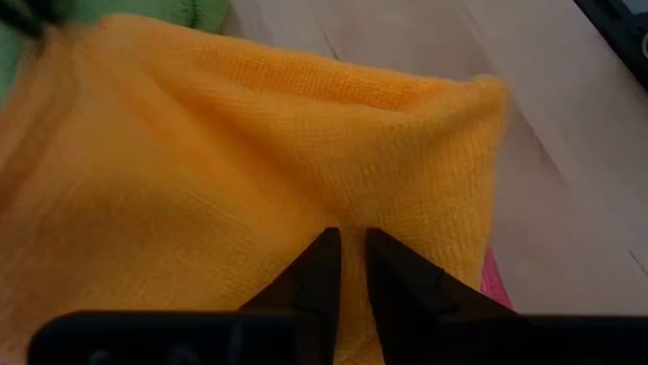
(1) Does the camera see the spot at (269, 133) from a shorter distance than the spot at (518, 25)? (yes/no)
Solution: Yes.
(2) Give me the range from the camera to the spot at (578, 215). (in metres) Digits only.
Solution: 0.137
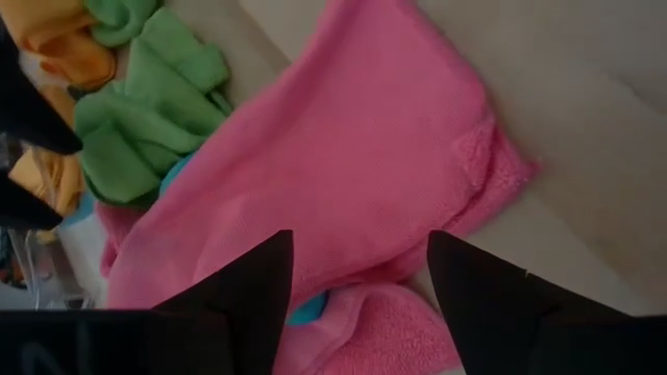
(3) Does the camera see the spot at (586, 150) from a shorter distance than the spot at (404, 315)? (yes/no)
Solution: Yes.
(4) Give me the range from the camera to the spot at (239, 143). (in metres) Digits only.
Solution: 0.194
